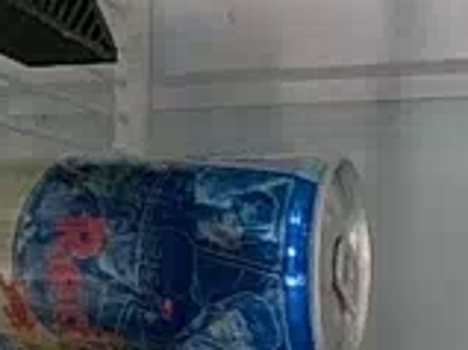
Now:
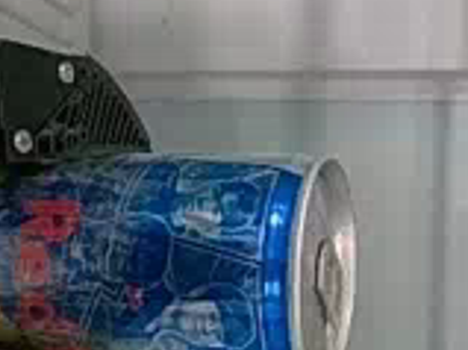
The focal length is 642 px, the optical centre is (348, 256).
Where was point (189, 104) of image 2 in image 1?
[259, 109]
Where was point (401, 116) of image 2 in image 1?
out of view
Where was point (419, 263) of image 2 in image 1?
out of view
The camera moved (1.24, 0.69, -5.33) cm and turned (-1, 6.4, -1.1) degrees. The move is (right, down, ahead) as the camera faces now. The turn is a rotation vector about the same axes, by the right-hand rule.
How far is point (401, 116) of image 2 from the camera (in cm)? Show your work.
In image 1: out of view, so can't triangulate
Depth ≈ 33.7 cm
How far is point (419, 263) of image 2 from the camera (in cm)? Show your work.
In image 1: out of view, so can't triangulate
Depth ≈ 34.0 cm
